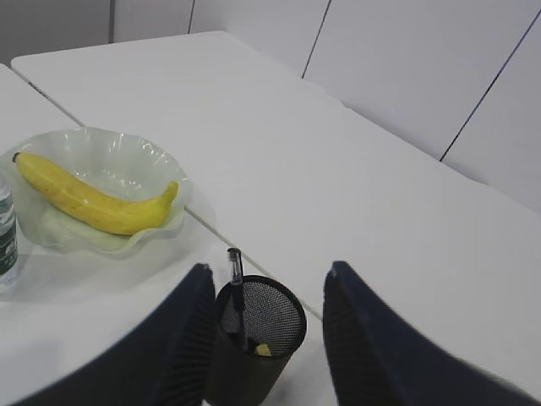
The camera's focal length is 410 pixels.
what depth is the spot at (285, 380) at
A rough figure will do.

Roughly 43 cm

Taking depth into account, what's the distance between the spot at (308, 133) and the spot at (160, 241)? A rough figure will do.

Roughly 44 cm

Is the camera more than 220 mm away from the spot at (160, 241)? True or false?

True

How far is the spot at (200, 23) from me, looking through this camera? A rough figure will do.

Roughly 125 cm

